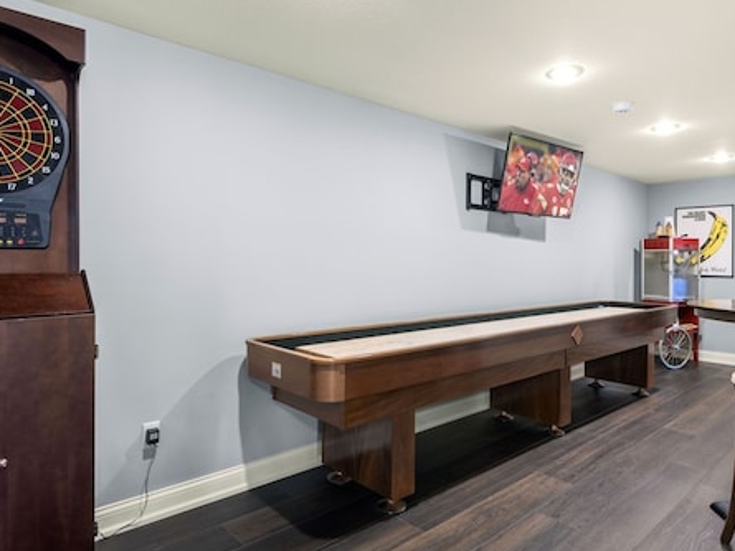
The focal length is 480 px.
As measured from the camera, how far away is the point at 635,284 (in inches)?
241

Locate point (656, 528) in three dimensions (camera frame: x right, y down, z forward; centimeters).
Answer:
(136, 119, 224)

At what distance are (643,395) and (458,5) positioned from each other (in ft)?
12.8

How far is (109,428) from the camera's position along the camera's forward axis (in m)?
2.29

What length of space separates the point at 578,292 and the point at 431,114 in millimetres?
2832

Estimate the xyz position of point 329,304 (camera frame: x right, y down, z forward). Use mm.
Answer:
(-236, 180, 3097)

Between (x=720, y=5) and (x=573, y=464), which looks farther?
(x=573, y=464)

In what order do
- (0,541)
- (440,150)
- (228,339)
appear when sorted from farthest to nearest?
(440,150) → (228,339) → (0,541)

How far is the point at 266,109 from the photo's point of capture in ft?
9.11

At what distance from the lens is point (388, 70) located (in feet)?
8.94

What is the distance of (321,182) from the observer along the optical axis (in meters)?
3.02

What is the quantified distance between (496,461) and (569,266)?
273 cm

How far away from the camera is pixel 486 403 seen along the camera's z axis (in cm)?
405

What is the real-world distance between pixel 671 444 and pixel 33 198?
12.8ft

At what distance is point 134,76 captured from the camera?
2333mm

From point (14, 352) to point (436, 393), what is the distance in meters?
1.85

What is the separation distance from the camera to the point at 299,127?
2915mm

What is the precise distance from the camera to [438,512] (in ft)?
7.97

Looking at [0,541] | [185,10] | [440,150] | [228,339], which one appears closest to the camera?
[0,541]

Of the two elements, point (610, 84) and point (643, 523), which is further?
point (610, 84)

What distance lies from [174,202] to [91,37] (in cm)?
81

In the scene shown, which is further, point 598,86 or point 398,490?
point 598,86

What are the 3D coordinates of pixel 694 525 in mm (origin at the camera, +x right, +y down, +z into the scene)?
(1555, 1184, 2252)
